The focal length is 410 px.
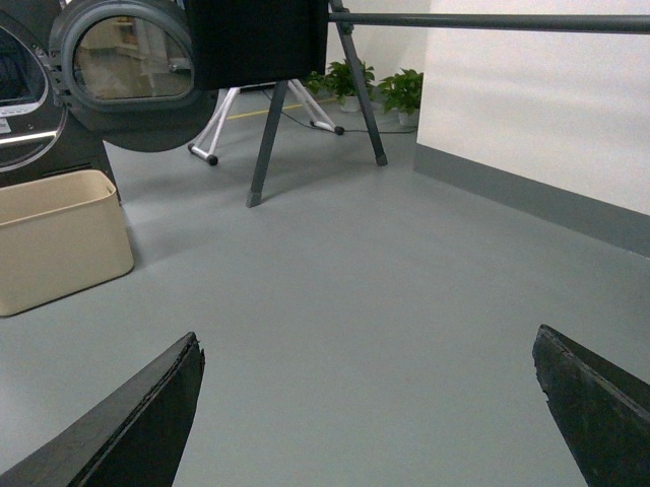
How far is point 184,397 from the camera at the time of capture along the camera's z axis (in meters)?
0.089

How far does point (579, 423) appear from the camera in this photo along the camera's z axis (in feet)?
0.274

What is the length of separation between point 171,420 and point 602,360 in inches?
3.59

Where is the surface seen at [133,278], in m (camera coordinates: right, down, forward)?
(-0.508, 0.080, 1.067)

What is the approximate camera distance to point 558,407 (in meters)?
0.089

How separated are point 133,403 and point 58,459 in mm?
13

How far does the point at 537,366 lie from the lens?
99 mm

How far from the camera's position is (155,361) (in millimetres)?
84

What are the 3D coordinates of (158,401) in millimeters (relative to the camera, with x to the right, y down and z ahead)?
(-32, 30, 78)

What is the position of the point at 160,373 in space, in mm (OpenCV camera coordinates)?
(-34, 26, 82)

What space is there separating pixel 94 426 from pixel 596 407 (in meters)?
0.094

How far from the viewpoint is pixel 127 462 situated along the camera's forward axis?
0.226ft

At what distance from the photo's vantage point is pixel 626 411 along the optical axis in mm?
72

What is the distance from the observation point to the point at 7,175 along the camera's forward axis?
1101 millimetres

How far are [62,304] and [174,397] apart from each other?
3.579ft

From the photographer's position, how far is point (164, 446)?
0.266ft
